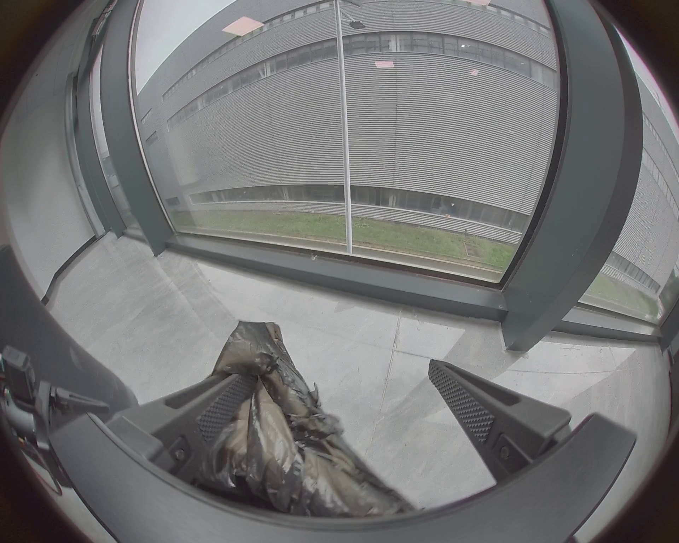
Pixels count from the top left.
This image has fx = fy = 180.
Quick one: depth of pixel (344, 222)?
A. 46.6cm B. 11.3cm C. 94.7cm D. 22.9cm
A

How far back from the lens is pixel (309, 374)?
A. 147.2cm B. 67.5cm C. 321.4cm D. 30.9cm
D

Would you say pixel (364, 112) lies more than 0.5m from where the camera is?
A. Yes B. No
B

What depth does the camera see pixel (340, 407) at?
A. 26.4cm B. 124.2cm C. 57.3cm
A

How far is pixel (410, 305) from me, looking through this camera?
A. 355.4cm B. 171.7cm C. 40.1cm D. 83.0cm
C

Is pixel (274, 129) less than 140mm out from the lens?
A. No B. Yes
A

